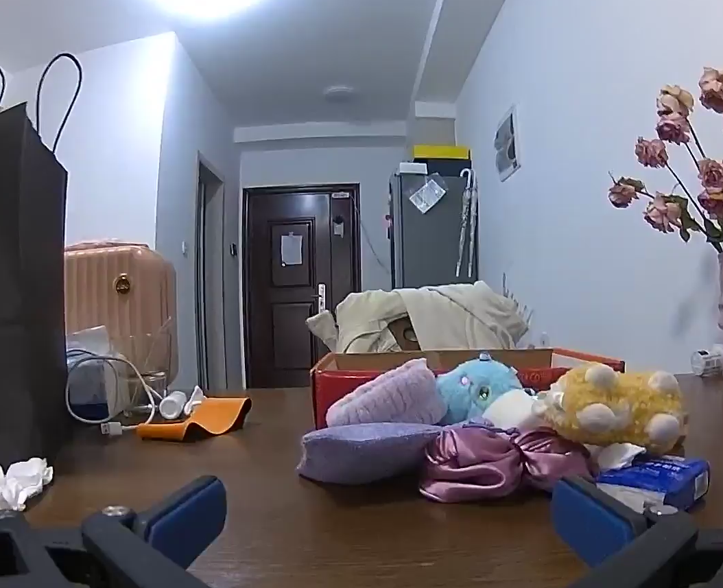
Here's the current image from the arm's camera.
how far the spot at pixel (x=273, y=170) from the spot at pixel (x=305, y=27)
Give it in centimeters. Roughly 217.3 cm
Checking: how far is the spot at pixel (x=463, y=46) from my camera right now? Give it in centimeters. Roughly 305.1 cm
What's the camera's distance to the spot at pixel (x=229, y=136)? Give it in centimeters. Roughly 464.5 cm
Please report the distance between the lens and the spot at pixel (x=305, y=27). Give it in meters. Roughly 3.063 m
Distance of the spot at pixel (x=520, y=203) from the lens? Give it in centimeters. Roughly 242.8 cm
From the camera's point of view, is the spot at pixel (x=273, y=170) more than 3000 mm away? Yes
